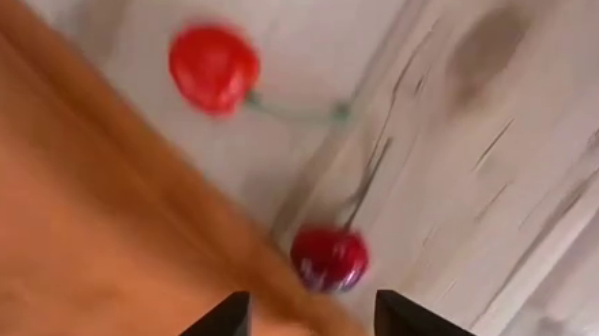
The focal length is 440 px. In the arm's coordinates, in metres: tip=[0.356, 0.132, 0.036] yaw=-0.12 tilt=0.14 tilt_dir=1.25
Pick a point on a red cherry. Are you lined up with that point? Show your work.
Red cherry: pixel (211, 56)
Where the gripper would land: (308, 274)
Gap right in the image ≈ -0.027 m
Gap up in the image ≈ 0.062 m
Image right, in the arm's axes = (cos(yaw), sin(yaw)) = (cos(-0.12), sin(-0.12)) = (0.993, -0.120)
Image up, in the arm's axes = (-sin(yaw), cos(yaw)) = (0.120, 0.993)
Move = gap right · image right + gap up · image up = -0.027 · (0.993, -0.120) + 0.062 · (0.120, 0.993) = (-0.019, 0.065) m
Goal = tip + move = (0.356, 0.132) + (-0.019, 0.065) = (0.337, 0.197) m
Length of the move = √((-0.019)² + 0.065²) = 0.068 m
Lined up (within 0.02 m)? 0.068 ≥ 0.02, so no
